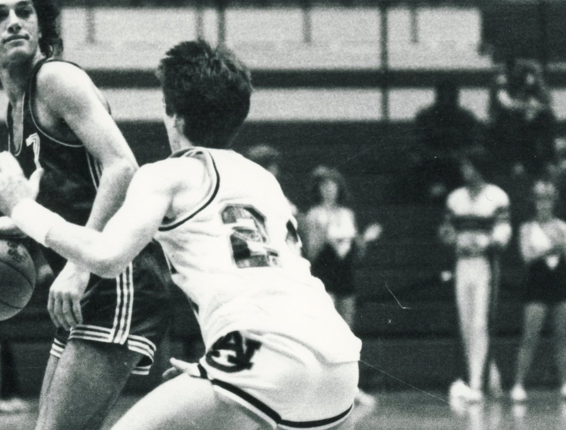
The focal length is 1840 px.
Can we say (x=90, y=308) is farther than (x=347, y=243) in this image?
No

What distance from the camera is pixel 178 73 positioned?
187 inches

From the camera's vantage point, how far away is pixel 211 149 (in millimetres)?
4800

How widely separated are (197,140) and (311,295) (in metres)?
0.51

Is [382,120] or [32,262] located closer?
[32,262]

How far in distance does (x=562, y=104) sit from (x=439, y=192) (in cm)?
211

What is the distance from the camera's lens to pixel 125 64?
20.0 metres

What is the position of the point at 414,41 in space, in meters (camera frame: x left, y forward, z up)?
(-1.47, 20.71, 1.93)

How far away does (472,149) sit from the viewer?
1921 cm

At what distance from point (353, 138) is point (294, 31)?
155cm

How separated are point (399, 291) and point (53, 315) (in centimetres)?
1311

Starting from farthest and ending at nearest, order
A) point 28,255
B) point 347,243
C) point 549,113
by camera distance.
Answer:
point 549,113 → point 347,243 → point 28,255

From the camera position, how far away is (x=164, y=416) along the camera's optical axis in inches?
178

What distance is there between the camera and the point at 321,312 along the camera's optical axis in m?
4.70

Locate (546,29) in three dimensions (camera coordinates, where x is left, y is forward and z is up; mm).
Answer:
(-3020, 21341, 2118)

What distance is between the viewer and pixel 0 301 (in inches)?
218

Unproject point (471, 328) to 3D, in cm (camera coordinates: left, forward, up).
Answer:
(-164, 1599, -98)

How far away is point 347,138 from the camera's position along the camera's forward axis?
65.7 feet

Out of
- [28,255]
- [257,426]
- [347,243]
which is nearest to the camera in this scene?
[257,426]

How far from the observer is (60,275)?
5.14m

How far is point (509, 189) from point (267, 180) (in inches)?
570

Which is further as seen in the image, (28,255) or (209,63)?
(28,255)

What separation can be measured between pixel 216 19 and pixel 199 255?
15991 mm
